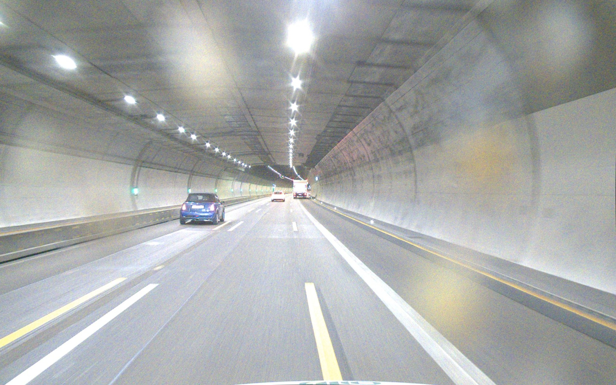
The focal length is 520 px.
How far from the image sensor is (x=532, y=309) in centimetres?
679

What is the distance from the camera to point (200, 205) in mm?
21867

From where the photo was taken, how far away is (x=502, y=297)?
298 inches

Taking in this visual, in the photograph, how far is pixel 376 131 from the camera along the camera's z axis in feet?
82.6

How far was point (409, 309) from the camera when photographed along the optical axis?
22.3 feet

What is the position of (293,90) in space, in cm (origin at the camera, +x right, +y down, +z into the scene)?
(-77, -365, 2017)

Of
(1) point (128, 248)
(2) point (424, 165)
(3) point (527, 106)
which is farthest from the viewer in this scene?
(2) point (424, 165)

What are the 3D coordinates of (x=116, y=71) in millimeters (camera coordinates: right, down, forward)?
(-6318, -3623, 16668)

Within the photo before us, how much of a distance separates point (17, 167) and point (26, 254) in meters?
10.8

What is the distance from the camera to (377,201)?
29.0 metres

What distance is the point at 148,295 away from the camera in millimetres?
7353

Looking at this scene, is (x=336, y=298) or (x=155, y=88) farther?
(x=155, y=88)

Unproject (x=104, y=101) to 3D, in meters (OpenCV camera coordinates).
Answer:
(-8.51, -3.42, 21.16)

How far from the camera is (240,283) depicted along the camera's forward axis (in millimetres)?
8554

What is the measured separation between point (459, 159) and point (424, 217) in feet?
12.6

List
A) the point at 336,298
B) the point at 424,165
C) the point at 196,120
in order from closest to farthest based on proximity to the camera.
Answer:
the point at 336,298
the point at 424,165
the point at 196,120

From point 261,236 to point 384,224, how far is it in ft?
24.7

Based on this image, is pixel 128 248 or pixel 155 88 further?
pixel 155 88

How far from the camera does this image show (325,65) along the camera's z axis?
52.0 feet

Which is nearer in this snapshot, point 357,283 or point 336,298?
point 336,298

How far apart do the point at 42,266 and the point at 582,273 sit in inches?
389

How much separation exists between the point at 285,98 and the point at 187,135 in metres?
14.8

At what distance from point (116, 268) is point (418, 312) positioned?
6310 millimetres
